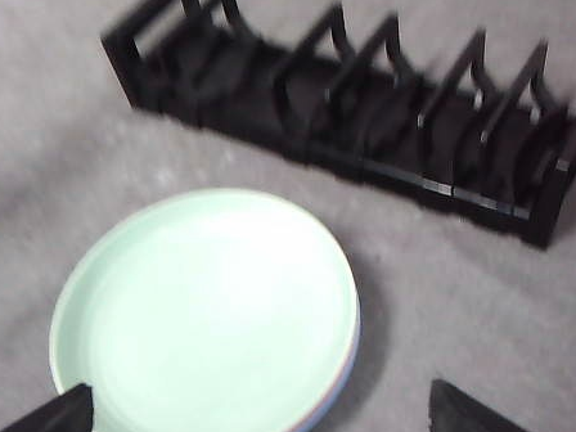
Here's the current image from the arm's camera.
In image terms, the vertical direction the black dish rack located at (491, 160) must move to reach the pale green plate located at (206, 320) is down.
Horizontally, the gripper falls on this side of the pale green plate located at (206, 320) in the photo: right
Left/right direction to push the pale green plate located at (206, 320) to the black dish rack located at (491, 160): right.
